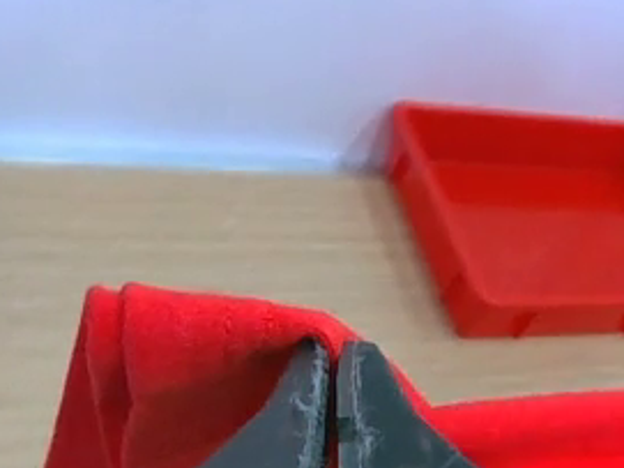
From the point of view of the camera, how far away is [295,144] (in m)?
1.012

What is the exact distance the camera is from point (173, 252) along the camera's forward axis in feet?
2.831

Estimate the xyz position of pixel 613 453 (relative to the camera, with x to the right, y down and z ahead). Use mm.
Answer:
(60, 43, 175)

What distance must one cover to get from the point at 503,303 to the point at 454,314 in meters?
0.068

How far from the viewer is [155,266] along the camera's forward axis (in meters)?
0.843

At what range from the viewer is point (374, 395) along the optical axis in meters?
0.109

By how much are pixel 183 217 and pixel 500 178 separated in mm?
407

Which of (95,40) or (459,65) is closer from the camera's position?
(95,40)

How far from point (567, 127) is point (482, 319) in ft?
1.131

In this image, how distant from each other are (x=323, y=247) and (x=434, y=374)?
17.3 centimetres

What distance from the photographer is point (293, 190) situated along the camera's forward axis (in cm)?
97.3

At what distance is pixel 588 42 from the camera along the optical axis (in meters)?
1.015

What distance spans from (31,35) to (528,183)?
1.955 feet

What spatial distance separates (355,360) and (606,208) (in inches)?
41.44

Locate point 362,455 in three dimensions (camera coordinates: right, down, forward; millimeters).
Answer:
(5, 22, 90)

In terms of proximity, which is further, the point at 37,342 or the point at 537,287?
the point at 537,287

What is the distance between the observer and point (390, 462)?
8.8 centimetres

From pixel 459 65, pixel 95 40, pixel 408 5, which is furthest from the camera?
pixel 459 65

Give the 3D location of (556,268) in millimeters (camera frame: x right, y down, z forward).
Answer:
(274, 39, 1003)

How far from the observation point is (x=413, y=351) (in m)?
0.864

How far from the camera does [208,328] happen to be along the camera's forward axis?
0.473ft

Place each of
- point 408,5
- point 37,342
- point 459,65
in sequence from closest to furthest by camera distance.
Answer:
point 37,342 < point 408,5 < point 459,65
